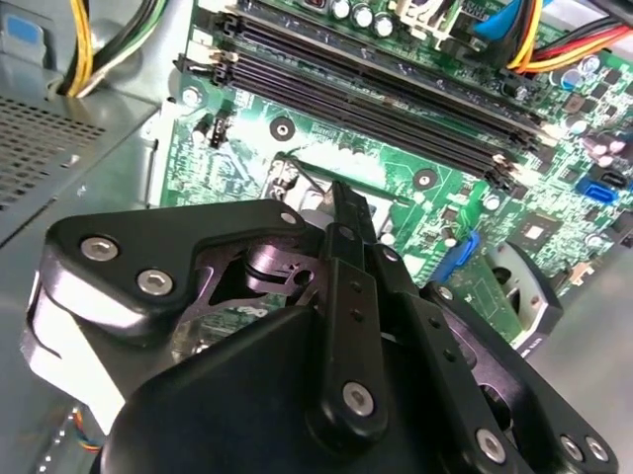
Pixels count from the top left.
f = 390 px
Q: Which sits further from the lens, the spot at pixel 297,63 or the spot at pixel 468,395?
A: The spot at pixel 297,63 is deeper.
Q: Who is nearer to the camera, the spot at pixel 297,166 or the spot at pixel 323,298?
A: Going with the spot at pixel 323,298.
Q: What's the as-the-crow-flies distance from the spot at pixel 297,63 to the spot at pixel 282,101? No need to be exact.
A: It's about 17 mm.
